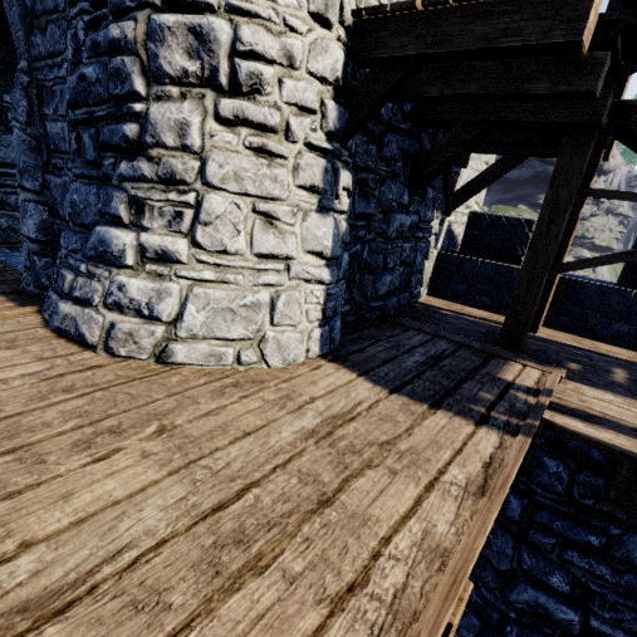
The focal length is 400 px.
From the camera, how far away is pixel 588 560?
4.34 metres

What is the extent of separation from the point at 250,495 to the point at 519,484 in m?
3.61

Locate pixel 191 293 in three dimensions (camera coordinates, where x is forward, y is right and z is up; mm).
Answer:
(3733, -1210, 232)

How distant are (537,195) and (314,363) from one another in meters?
89.0

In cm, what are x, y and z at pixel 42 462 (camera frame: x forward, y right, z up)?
(233, -171, -89)

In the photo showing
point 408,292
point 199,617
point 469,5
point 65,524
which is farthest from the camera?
point 408,292

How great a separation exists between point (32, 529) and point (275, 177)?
3.22 m

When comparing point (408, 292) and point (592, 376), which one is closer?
point (592, 376)

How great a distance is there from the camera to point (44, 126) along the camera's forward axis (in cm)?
507

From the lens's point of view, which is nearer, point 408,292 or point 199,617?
point 199,617

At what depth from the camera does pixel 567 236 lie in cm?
725

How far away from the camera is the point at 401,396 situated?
13.4 ft

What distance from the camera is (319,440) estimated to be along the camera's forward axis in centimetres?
310

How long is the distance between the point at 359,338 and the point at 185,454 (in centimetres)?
335

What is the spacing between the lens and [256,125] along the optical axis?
11.7ft

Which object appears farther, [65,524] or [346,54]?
[346,54]

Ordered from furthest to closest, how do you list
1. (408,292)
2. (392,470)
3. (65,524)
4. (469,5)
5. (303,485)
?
(408,292)
(469,5)
(392,470)
(303,485)
(65,524)

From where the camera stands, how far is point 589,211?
7930 cm

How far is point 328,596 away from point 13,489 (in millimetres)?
1815

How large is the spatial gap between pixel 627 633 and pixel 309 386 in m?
4.10

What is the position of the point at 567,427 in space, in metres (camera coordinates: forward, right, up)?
(4.13, 2.44, -1.09)

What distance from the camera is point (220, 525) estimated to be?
2144mm

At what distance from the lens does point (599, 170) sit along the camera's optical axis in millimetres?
78876
